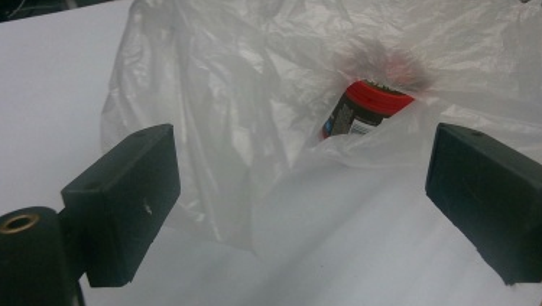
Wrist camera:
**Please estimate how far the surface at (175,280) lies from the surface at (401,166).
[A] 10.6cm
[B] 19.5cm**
[B]

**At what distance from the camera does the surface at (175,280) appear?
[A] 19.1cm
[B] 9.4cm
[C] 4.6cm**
[A]

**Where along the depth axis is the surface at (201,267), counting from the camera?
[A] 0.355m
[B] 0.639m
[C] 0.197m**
[C]

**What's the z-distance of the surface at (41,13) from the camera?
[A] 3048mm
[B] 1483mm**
[B]

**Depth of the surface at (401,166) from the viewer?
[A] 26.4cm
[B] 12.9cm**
[A]

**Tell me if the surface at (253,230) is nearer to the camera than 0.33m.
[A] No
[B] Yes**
[B]

